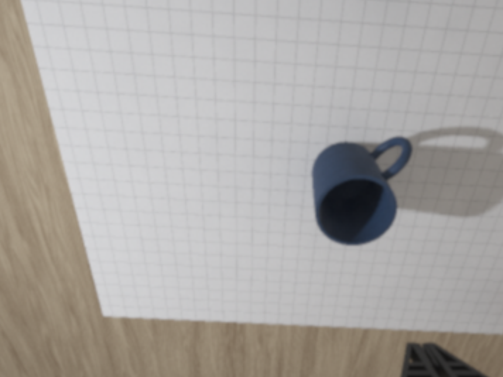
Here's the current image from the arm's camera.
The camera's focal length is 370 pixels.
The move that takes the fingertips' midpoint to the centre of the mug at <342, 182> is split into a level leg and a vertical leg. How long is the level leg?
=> Approximately 0.057 m
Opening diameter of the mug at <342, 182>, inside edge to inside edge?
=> Approximately 0.071 m
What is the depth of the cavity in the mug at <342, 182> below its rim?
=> Approximately 0.091 m
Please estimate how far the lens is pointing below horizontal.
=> Approximately 63 degrees
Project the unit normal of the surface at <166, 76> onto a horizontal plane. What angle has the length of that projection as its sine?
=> Approximately 0 degrees
